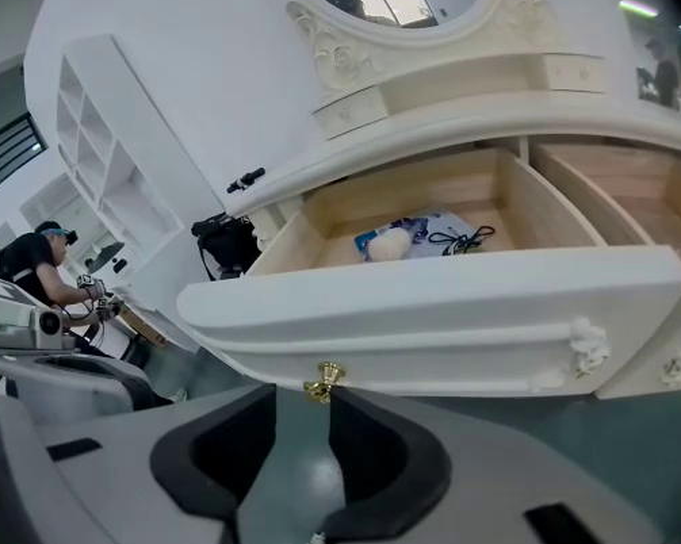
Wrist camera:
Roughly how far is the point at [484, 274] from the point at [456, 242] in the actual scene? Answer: 18 centimeters.
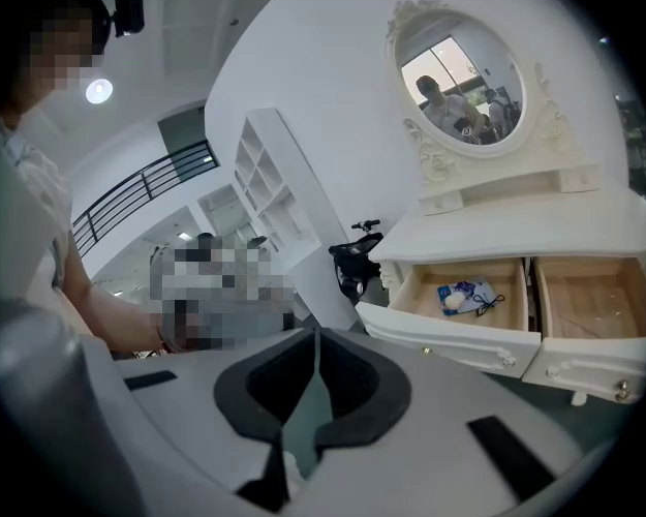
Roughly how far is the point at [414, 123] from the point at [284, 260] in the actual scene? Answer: 123 centimeters.
